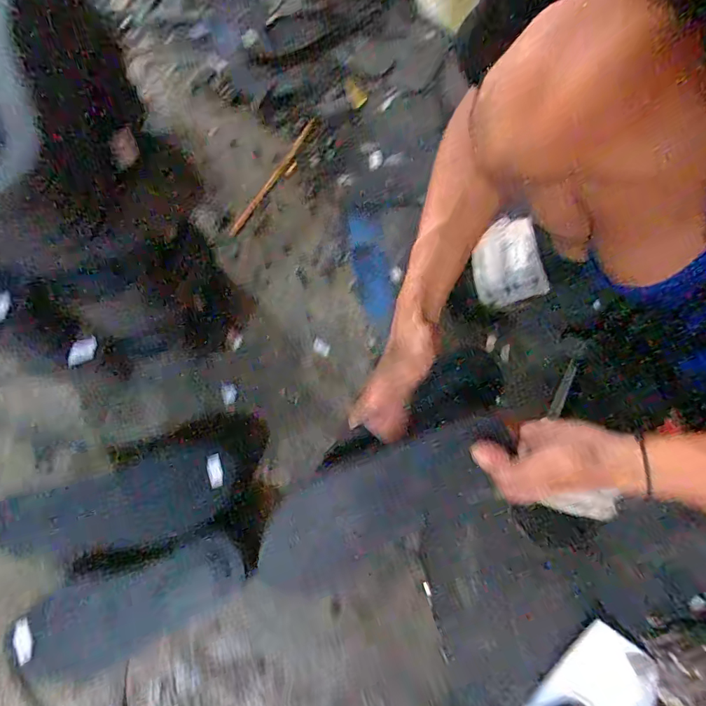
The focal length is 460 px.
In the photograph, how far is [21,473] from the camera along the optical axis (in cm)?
55.0

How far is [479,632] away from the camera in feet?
1.67

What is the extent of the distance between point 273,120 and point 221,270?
0.914ft

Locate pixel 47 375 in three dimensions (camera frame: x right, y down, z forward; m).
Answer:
(-0.368, 0.026, 0.554)

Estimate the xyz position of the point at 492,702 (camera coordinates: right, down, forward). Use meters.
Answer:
(0.144, 0.361, 0.481)

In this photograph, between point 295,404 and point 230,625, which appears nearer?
point 230,625

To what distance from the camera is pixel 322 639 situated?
52.0 centimetres

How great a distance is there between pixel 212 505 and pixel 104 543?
11.7 cm

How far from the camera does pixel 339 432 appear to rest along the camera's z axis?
0.60 m

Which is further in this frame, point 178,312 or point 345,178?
point 345,178

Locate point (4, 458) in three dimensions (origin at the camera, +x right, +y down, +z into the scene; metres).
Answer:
(-0.420, 0.127, 0.555)

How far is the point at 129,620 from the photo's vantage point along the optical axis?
19.28 inches

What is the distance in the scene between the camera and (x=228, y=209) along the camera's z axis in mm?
669

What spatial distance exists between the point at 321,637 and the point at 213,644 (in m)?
0.12

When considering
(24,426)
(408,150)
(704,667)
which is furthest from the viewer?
(408,150)

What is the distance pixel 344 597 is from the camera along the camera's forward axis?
53.5 centimetres

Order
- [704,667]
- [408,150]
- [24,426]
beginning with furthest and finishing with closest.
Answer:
[408,150] → [24,426] → [704,667]

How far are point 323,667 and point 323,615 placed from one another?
0.05 m

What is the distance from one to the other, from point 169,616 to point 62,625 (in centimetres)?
10.2

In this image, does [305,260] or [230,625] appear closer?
[230,625]

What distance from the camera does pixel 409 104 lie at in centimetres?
72.1

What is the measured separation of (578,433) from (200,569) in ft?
1.38

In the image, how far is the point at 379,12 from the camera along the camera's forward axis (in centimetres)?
77.4
